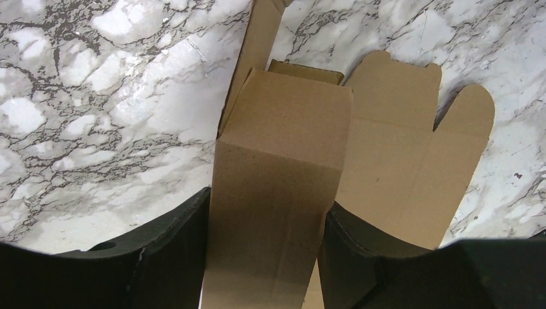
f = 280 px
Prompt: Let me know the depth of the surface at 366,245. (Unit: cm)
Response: Approximately 7.4 centimetres

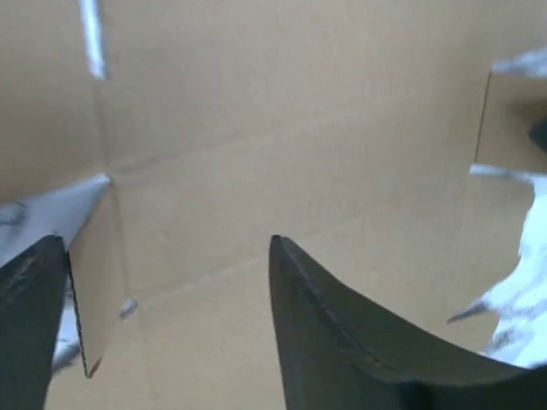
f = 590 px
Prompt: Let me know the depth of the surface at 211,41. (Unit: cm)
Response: Approximately 17.6 centimetres

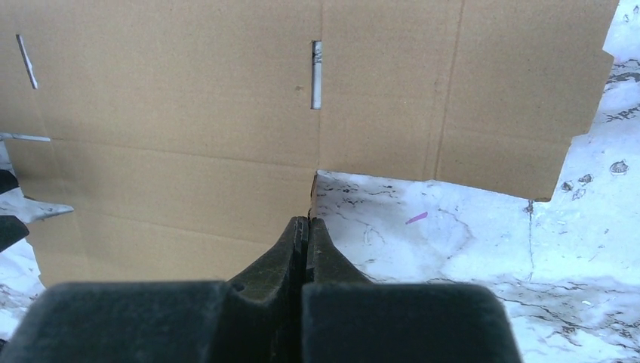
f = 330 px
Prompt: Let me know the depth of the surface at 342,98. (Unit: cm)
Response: Approximately 15.0 centimetres

